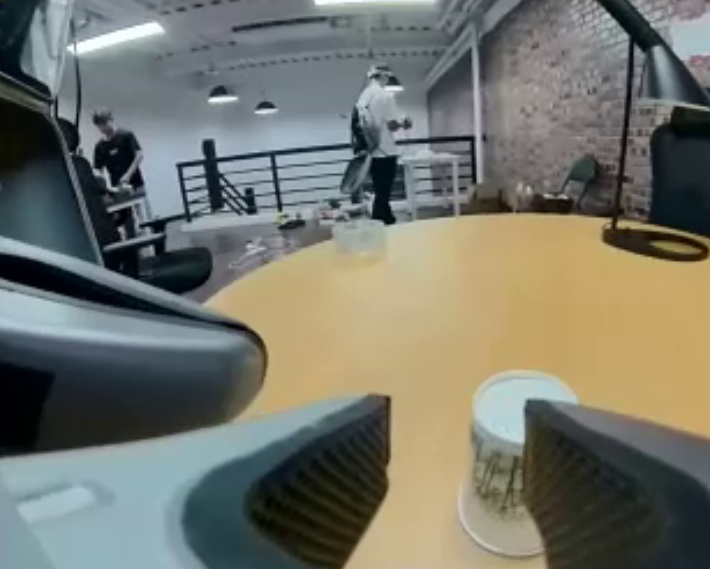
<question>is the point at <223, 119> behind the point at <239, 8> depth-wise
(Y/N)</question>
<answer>Y.</answer>
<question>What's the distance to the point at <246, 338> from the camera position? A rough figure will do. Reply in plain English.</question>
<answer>Its depth is about 0.1 meters.</answer>
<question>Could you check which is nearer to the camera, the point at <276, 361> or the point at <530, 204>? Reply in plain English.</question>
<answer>The point at <276, 361> is nearer the lens.</answer>
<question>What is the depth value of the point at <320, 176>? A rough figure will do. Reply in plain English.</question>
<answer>Roughly 4.9 meters from the viewpoint.</answer>
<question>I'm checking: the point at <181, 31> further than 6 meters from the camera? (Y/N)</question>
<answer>N.</answer>
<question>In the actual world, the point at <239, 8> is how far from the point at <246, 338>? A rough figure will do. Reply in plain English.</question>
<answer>About 5.3 meters apart.</answer>
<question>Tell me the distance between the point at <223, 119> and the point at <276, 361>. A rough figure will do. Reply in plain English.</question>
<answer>Around 5.9 meters, point to point.</answer>
